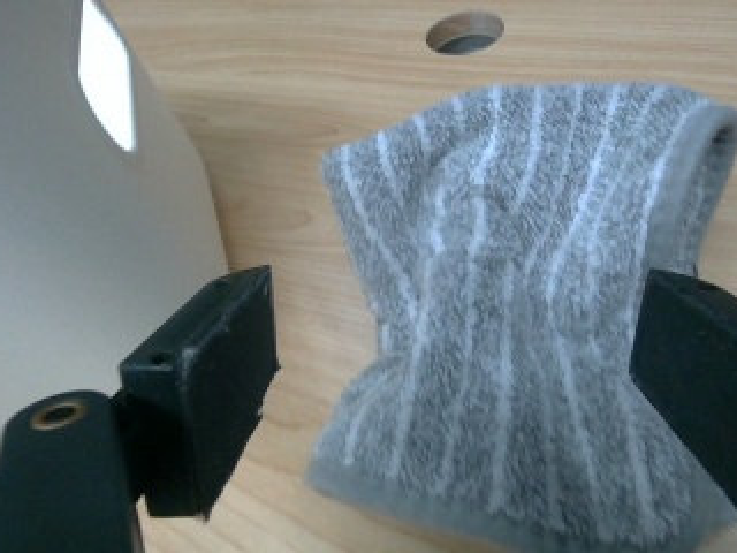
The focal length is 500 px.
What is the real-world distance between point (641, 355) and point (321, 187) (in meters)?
0.20

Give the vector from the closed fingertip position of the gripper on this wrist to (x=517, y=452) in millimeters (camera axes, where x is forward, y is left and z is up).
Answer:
(25, -24, -41)

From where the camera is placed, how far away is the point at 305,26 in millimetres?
370

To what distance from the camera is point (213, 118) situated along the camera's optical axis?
32.8cm

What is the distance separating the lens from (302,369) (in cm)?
20.3

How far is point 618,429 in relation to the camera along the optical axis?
0.13 meters

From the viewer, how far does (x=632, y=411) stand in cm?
13.6

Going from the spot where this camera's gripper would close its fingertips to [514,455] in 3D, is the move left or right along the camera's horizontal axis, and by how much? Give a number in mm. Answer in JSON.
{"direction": "right", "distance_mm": 24}

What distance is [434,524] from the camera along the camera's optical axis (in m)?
0.14

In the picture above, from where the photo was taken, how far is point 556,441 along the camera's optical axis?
0.14 meters

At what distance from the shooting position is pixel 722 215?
0.19 meters

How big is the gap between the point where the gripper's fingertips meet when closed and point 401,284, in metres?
0.08

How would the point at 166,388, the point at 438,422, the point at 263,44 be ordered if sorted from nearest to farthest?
the point at 166,388 → the point at 438,422 → the point at 263,44

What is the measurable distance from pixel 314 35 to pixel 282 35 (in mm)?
28

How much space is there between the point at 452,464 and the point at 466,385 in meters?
0.03

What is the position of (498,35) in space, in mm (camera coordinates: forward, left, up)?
(310, -82, 152)

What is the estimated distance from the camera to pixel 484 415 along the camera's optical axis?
0.14 metres

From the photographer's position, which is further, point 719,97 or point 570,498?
point 719,97

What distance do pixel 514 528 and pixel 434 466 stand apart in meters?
0.03

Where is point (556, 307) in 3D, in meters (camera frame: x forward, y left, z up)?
(0.162, -0.062, -0.010)

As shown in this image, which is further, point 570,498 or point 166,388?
point 570,498

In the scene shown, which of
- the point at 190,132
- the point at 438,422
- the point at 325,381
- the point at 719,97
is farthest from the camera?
the point at 190,132

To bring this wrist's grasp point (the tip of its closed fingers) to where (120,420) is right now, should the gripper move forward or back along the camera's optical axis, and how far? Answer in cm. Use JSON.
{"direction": "back", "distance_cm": 4.2}

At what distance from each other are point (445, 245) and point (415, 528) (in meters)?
0.10

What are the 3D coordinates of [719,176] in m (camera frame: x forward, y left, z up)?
(0.164, -0.122, 0.035)

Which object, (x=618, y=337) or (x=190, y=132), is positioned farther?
(x=190, y=132)

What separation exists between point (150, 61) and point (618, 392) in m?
0.41
